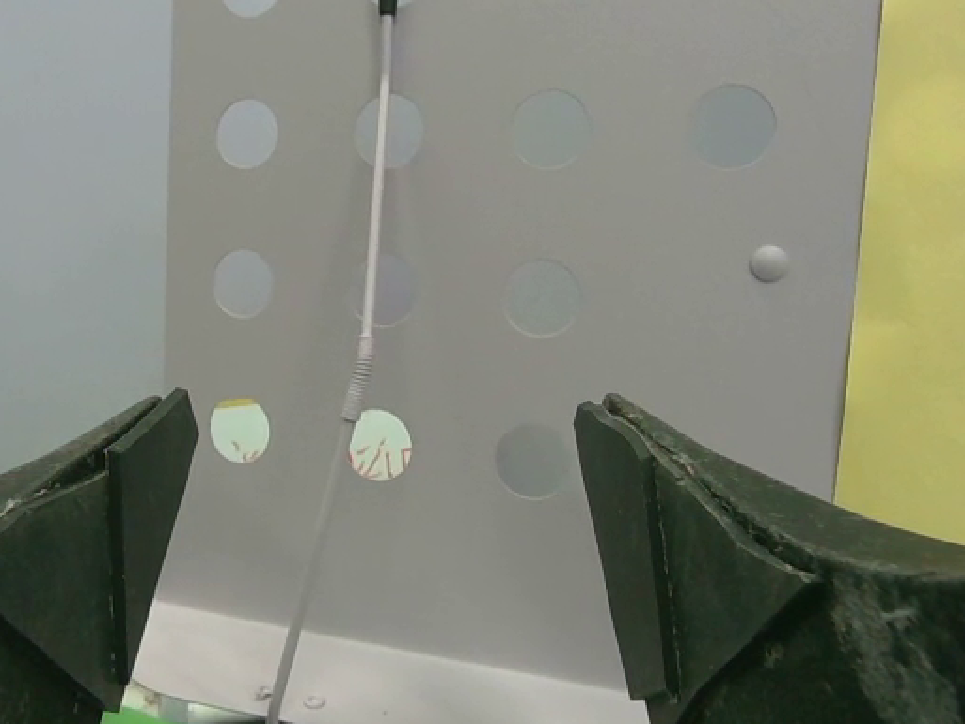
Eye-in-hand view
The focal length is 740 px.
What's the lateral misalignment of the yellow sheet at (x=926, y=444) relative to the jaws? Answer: About 12.0 cm to the right, I think.
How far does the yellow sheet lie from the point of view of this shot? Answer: 16.4 cm.
